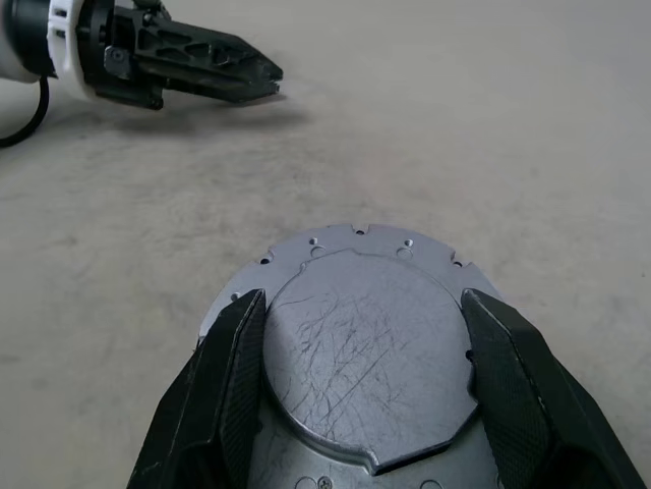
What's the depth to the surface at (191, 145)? 8.0 inches
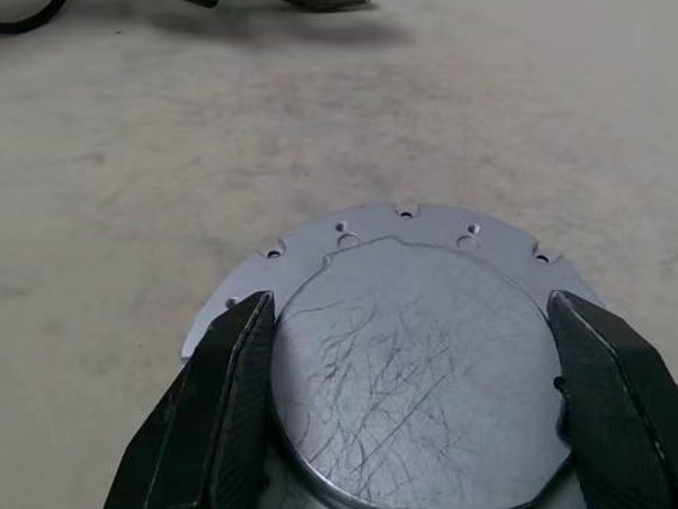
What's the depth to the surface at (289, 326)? 4.2 inches
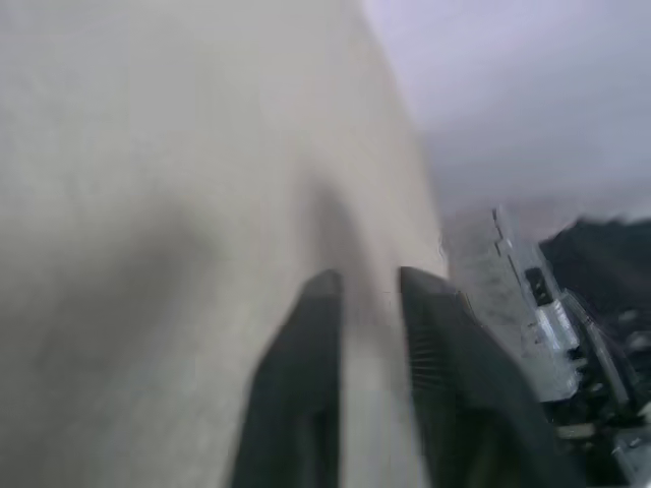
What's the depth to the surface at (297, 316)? 3.0 inches
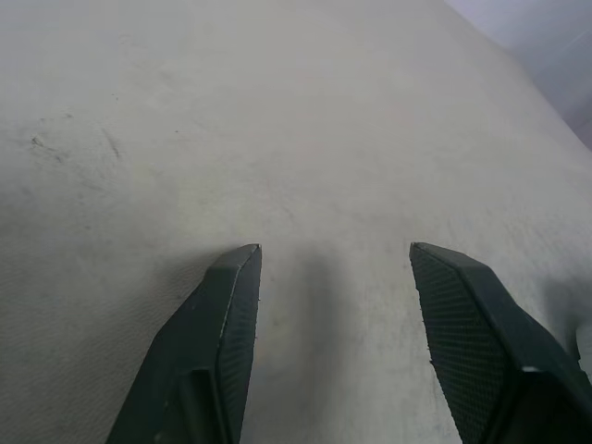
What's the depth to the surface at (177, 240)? 3.9 inches
